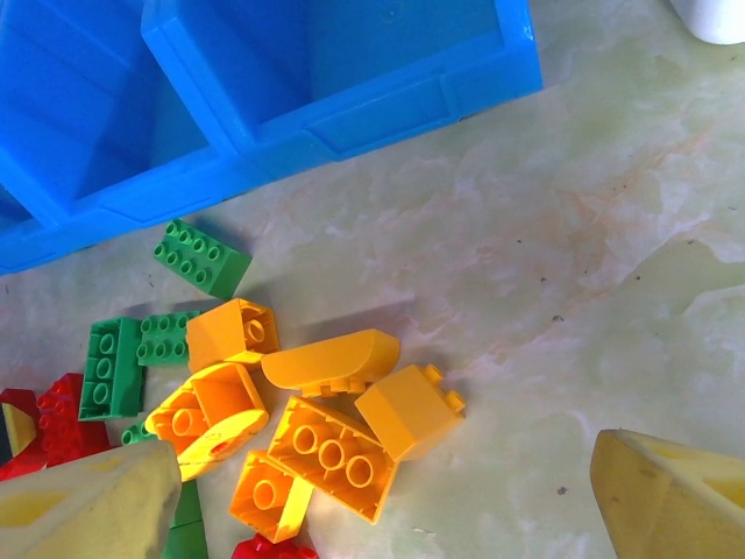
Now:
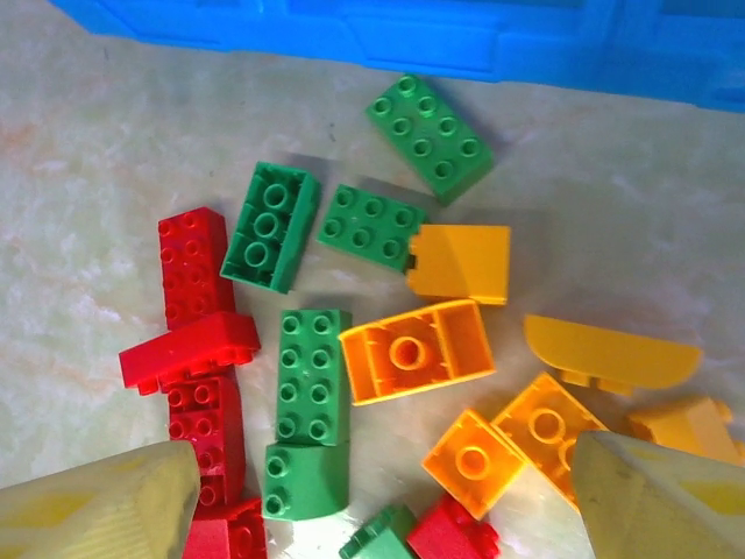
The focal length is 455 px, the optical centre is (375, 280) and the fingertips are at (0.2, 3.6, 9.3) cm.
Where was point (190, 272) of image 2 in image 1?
[60, 427]
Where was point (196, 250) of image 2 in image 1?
[62, 408]
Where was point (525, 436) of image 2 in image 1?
[293, 454]
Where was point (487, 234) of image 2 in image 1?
[227, 309]
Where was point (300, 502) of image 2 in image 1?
out of view
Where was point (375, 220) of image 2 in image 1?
[168, 332]
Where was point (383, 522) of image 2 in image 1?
out of view
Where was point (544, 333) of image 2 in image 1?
[275, 365]
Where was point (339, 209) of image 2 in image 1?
[147, 334]
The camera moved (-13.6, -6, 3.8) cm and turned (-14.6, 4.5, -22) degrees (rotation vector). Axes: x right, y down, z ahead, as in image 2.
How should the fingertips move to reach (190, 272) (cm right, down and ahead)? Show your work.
Match in image 1: (60, 427)
Lens distortion: small
With the camera's turn undone = (60, 427) rotated by (14.6, -4.5, 22) degrees = (-2, 175)
Shift in x = -2 - 190 = -192 px
Pixels from centre = -2 - 375 = -377 px
Depth = (focal length * move right - pixels from centre * move ahead) / shift = (455 * (-13.6) - (-377) * 3.8) / (-192) = (-6188 - (-1432.6)) / (-192) = -4755.4 / (-192) = 24.8 cm
Right of the camera = (x - centre x) * depth / focal length = (190 - 375) * 24.8 / 455 = -10.1 cm
Down from the camera = (y - centre y) * depth / focal length = (272 - 280) * 24.8 / 455 = -0.4 cm
Offset = (right, down, depth) - fingertips = (-10.1, -0.4, 24.8) - (0.2, 3.6, 9.3) = (-10.3, -4.0, 15.5) cm
Between the fingers? no
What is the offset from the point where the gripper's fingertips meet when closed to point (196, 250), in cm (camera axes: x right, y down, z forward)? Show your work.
Match in image 1: (62, 408)
Lens distortion: small
With the camera's turn undone = (62, 408) rotated by (14.6, -4.5, 22) degrees = (4, 157)
Shift in x = 4 - 196 = -192 px
Pixels from centre = 4 - 375 = -371 px
Depth = (focal length * move right - pixels from centre * move ahead) / shift = (455 * (-13.6) - (-371) * 3.8) / (-192) = (-6188 - (-1409.8)) / (-192) = -4778.2 / (-192) = 24.9 cm
Right of the camera = (x - centre x) * depth / focal length = (196 - 375) * 24.9 / 455 = -9.8 cm
Down from the camera = (y - centre y) * depth / focal length = (250 - 280) * 24.9 / 455 = -1.6 cm
Offset = (right, down, depth) - fingertips = (-9.8, -1.6, 24.9) - (0.2, 3.6, 9.3) = (-10.0, -5.2, 15.6) cm
Between the fingers? no
